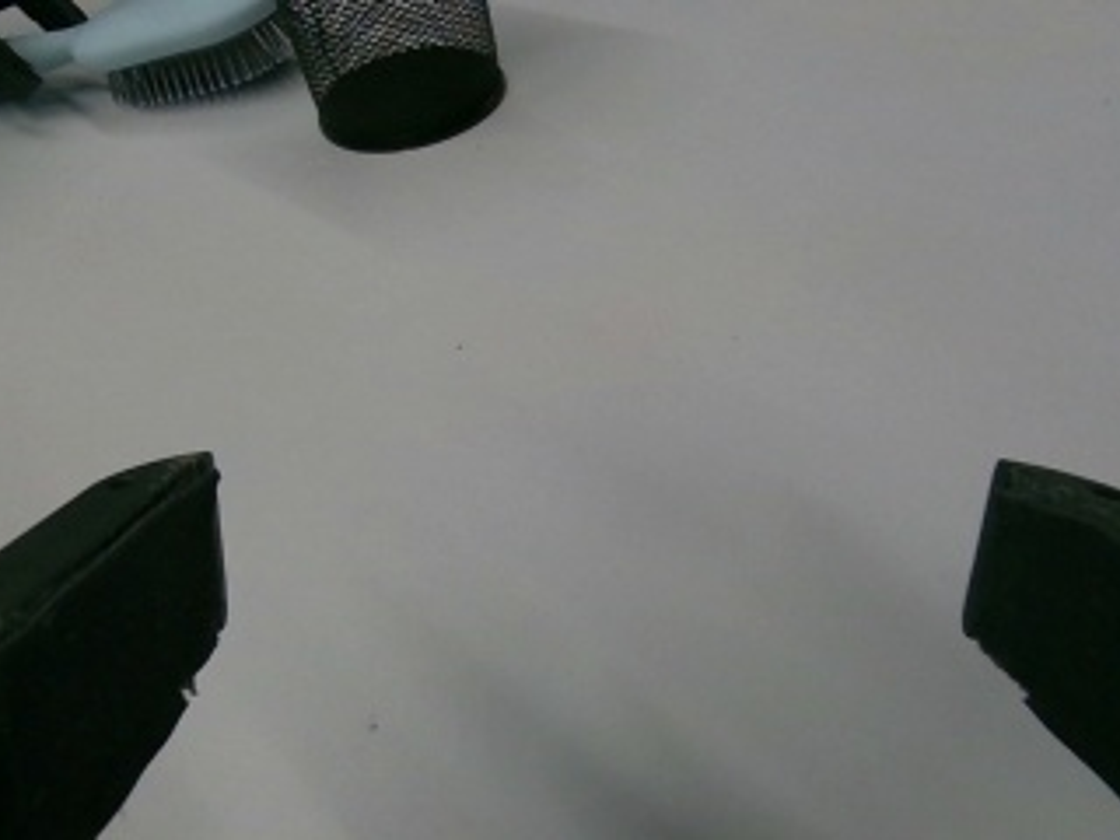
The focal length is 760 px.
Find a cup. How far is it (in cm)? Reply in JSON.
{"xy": [390, 68], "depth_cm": 28.8}
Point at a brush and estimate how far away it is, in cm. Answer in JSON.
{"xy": [152, 50], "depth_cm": 35.5}
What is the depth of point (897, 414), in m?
0.18
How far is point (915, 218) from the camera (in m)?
0.23
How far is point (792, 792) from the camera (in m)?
0.13
